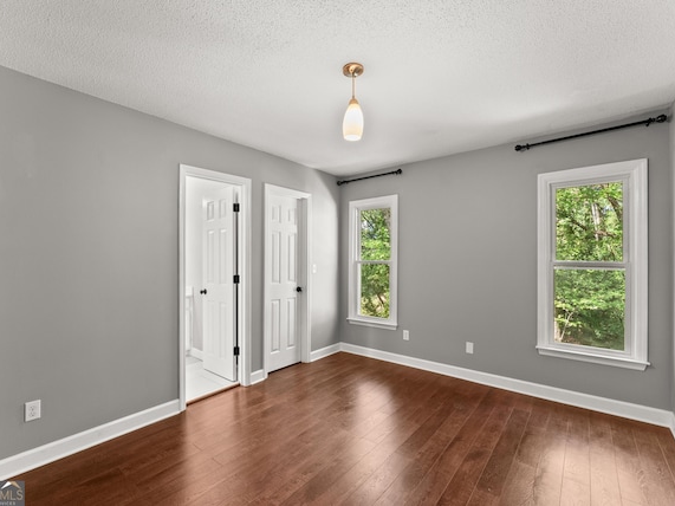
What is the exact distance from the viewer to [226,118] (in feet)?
9.51

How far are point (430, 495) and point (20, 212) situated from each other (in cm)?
309

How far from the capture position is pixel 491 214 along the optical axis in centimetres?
369

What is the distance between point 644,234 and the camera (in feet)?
9.38

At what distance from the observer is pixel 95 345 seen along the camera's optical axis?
2.44 metres

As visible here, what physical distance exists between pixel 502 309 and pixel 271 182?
2.92 m

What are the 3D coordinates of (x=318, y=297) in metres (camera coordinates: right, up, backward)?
(-0.27, -0.61, -4.61)

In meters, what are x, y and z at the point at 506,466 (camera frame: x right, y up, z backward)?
(1.11, -1.40, -2.23)

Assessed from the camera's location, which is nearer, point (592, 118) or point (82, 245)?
point (82, 245)

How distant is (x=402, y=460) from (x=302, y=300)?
243 cm

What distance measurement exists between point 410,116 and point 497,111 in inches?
27.8

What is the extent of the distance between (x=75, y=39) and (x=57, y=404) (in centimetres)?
232

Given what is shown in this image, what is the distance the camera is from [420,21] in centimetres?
174

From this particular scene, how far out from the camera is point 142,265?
2717mm

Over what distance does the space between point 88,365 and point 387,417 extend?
2.38 metres

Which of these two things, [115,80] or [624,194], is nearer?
[115,80]

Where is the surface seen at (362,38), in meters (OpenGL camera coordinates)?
(0.13, 1.19, -1.85)

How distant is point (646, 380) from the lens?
2891 millimetres

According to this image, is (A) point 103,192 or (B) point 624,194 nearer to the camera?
(A) point 103,192

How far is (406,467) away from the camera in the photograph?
7.22ft

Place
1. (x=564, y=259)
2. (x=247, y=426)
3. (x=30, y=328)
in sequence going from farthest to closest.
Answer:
(x=564, y=259) → (x=247, y=426) → (x=30, y=328)

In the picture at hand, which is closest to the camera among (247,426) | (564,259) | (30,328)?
(30,328)

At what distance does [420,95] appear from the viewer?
2.52 m
